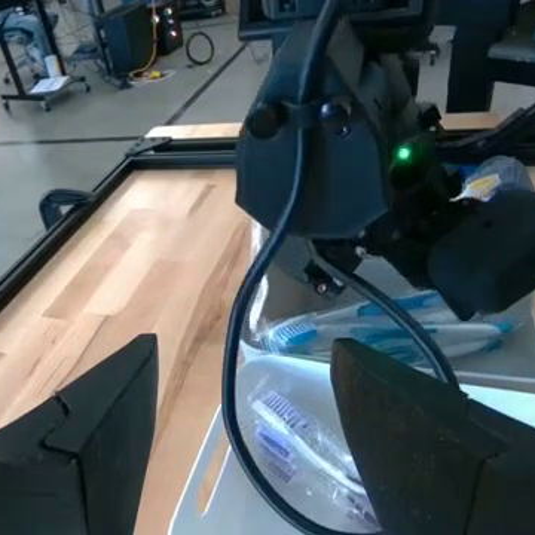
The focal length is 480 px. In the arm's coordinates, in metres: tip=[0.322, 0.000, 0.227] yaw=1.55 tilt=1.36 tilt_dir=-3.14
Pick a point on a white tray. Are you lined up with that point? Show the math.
White tray: at (238, 513)
Where the gripper would land if lowered straight down: below the picture
Gap right in the picture: about -0.012 m
Gap up in the picture: about 0.079 m
Picture right, in the arm's axes = (cos(yaw), sin(yaw)) = (cos(1.55), sin(1.55)) = (0.021, 1.000)
Picture up, in the arm's axes = (-sin(yaw), cos(yaw)) = (-1.000, 0.021)
Move = gap right * picture right + gap up * picture up = -0.012 * (0.021, 1.000) + 0.079 * (-1.000, 0.021) = (-0.079, -0.010) m
Target = tip + move = (0.322, 0.000) + (-0.079, -0.010) = (0.243, -0.010) m
Length of the move = sqrt((-0.079)^2 + (-0.010)^2) = 0.080 m
Lined up (within 0.02 m)? 0.080 >= 0.02, so no
